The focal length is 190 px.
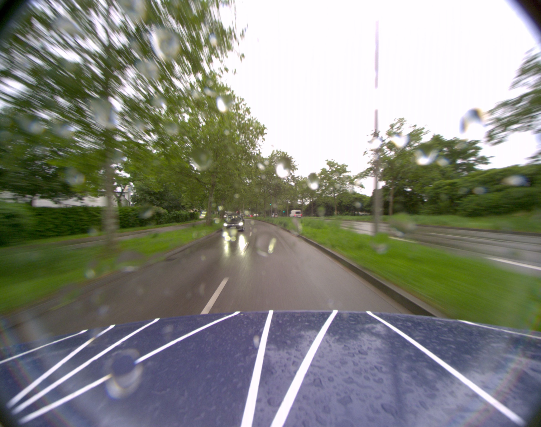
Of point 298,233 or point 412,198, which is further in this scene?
point 412,198

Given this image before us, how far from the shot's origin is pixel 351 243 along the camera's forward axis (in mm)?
7725

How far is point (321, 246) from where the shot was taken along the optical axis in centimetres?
784

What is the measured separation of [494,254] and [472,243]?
2392 millimetres

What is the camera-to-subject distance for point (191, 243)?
35.3 ft

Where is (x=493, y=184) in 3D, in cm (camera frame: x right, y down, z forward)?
(2383, -336, 2043)

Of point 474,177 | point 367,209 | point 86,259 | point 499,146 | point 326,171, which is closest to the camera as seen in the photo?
point 86,259

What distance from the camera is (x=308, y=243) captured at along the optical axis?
928 centimetres

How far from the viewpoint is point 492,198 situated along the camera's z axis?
18.5 m

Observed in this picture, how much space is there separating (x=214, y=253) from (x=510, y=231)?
1574 cm

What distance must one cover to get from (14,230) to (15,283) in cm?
846

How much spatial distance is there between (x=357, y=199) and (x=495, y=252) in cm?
4056

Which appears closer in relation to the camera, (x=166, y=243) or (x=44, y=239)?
(x=166, y=243)

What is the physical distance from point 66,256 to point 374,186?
9.72 m

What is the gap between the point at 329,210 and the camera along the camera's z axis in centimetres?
5752

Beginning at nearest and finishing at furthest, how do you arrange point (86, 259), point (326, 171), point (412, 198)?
point (86, 259) < point (412, 198) < point (326, 171)

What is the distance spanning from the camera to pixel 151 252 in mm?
7700

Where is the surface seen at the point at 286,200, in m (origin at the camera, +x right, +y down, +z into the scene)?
(5.70, -5.81, 70.97)

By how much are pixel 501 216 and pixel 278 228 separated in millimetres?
20985

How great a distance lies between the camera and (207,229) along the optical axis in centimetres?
1809

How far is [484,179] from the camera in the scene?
21.0m

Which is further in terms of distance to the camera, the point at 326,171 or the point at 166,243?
the point at 326,171

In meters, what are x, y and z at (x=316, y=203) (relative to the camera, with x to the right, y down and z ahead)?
(14.49, -3.79, 61.00)
